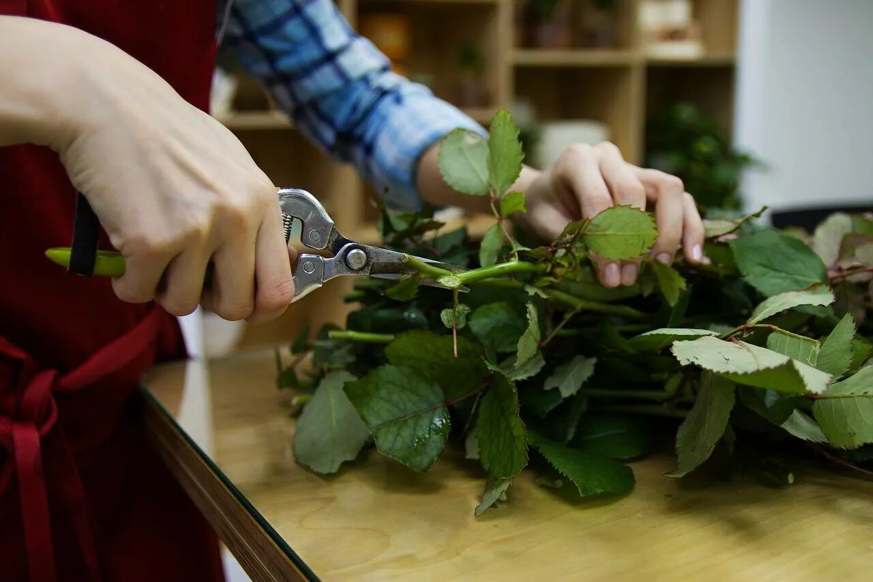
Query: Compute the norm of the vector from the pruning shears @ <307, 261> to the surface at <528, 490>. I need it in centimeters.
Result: 15.0 cm.
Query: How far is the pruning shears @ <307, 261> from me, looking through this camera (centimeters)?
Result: 56.8 cm.
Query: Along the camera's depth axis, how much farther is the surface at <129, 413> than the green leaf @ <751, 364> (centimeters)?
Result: 24.1 cm.
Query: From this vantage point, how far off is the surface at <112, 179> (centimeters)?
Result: 51.2 cm.
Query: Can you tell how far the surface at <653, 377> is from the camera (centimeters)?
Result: 60.0 cm.
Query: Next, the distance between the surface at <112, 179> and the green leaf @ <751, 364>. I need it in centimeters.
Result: 28.0 cm.
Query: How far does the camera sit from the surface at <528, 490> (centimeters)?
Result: 55.7 cm.
